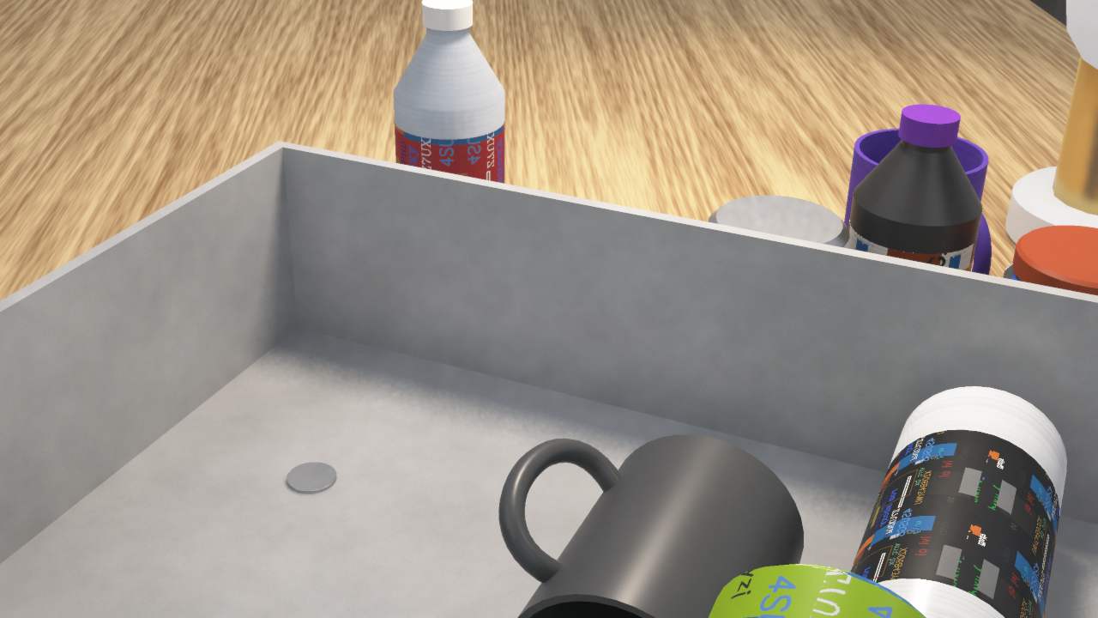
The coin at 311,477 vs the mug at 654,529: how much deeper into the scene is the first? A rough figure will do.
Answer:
17 centimetres
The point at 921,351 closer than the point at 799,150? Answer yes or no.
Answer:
yes
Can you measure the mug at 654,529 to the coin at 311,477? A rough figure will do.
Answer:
23 centimetres
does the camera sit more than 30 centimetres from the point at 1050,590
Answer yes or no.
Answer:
yes
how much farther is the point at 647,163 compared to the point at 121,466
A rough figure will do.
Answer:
38 centimetres
